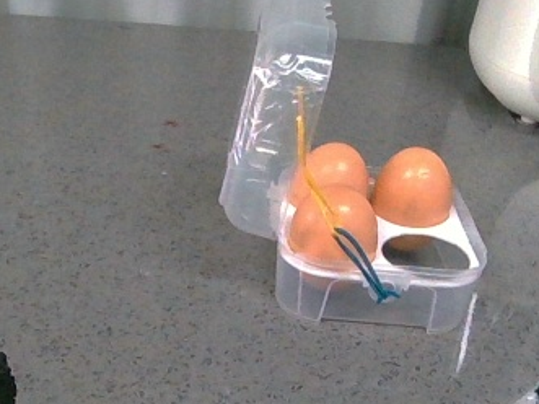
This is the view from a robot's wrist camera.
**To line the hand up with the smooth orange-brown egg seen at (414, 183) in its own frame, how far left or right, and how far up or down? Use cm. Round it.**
9 cm right, 7 cm down

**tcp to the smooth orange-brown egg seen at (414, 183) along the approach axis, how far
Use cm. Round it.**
approx. 22 cm

